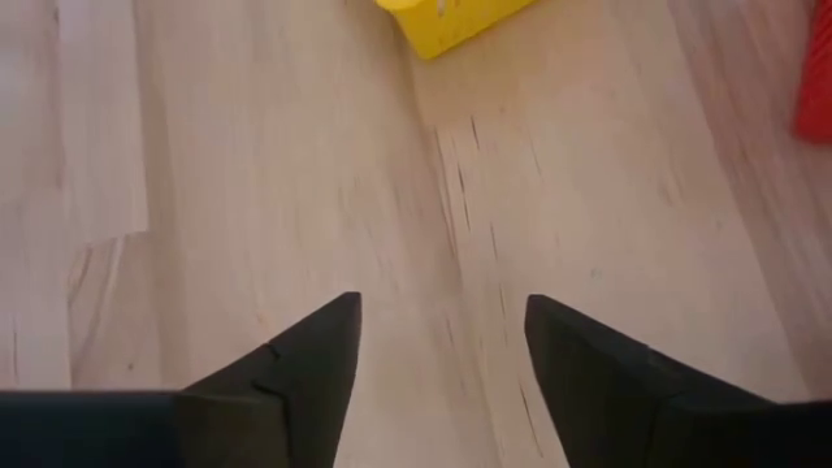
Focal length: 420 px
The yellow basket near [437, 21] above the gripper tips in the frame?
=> Yes.
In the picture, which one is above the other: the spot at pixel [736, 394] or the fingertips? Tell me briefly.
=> In the picture, the fingertips are above the spot at pixel [736, 394].
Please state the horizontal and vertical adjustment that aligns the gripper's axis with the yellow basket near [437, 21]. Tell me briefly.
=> 0.1 centimetres left and 7.7 centimetres up, then it's aligned.
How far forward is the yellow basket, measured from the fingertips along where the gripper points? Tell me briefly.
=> Estimated 9.2 centimetres.
